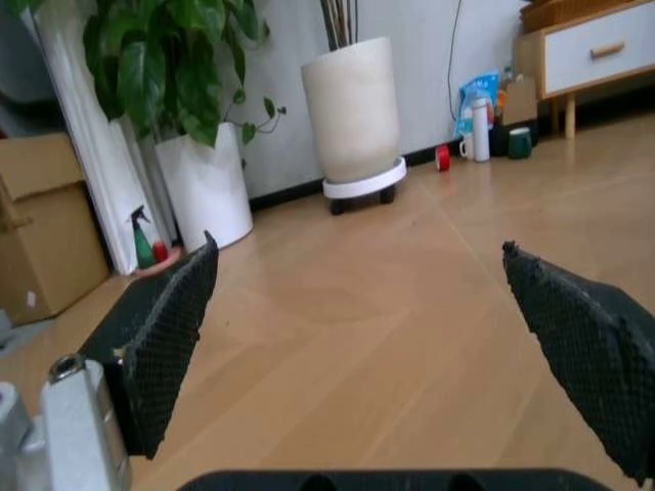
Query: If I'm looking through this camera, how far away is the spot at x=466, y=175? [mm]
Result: About 1518 millimetres
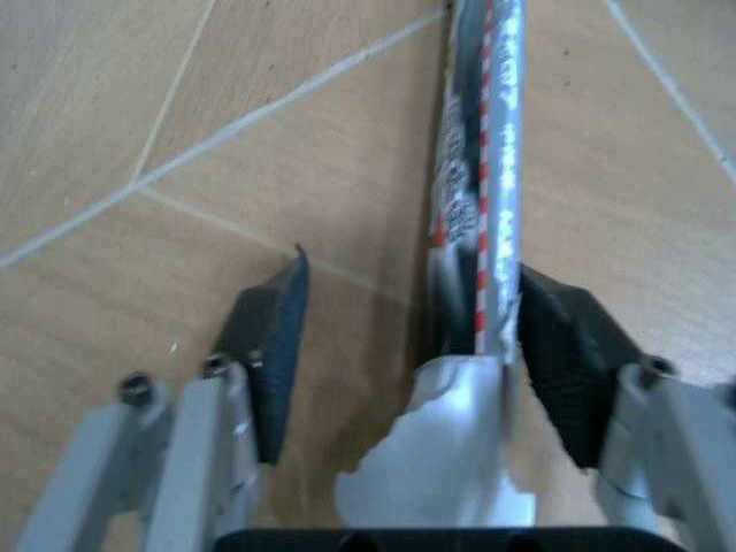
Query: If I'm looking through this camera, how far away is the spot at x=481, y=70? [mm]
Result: About 130 millimetres
